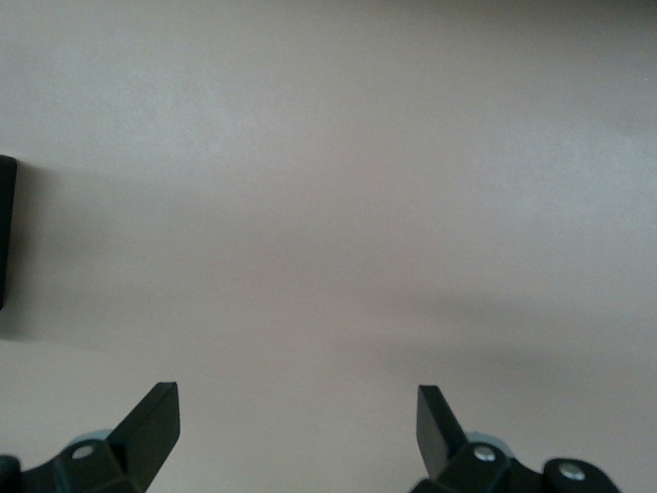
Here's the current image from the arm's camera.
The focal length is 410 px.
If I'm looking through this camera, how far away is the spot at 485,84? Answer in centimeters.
~51.9 centimeters
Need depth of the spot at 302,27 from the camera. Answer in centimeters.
~51.5 centimeters
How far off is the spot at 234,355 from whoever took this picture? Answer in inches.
~22.5 inches
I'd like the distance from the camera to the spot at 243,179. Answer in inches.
~21.3 inches
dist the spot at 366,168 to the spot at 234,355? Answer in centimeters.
~31.7 centimeters
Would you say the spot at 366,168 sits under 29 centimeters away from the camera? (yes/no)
No
